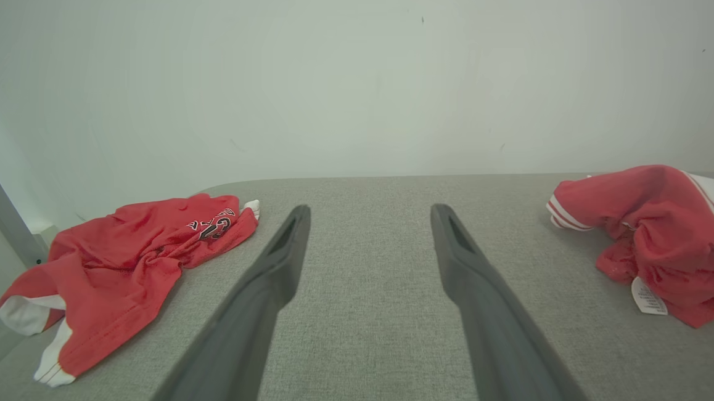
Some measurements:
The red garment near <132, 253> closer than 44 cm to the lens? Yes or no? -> Yes.
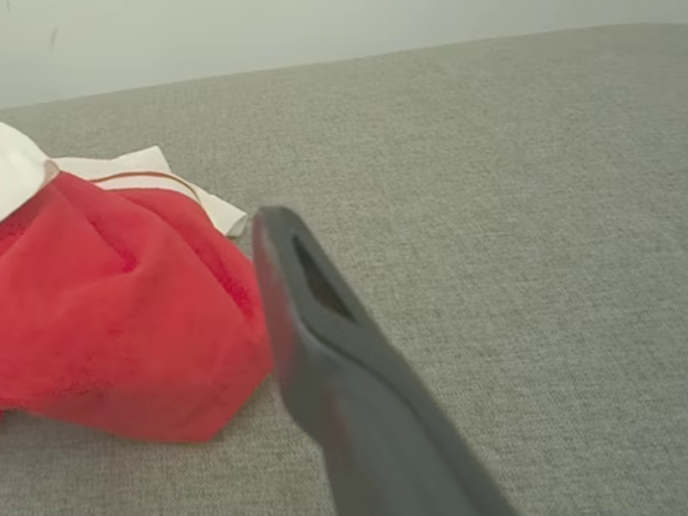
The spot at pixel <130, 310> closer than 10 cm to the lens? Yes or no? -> No.
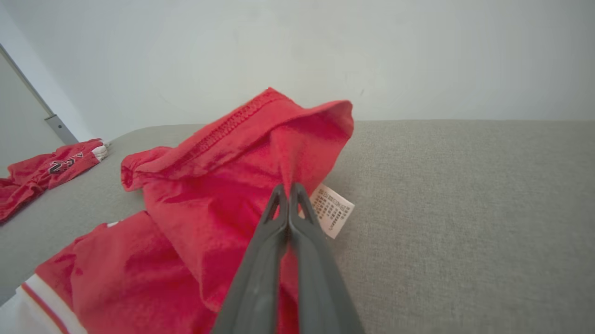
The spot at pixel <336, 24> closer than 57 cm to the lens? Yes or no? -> Yes.
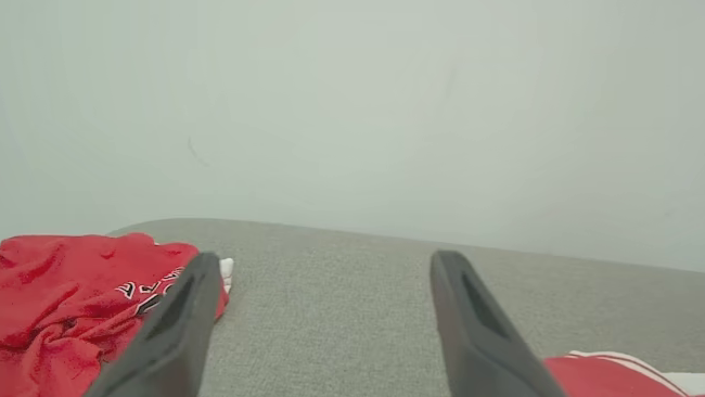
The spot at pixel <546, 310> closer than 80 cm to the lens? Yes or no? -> Yes.
